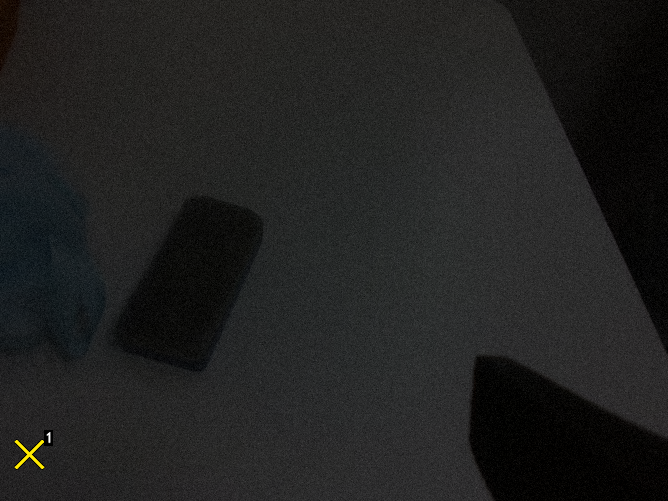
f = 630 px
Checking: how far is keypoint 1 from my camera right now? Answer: approximately 9.6 inches
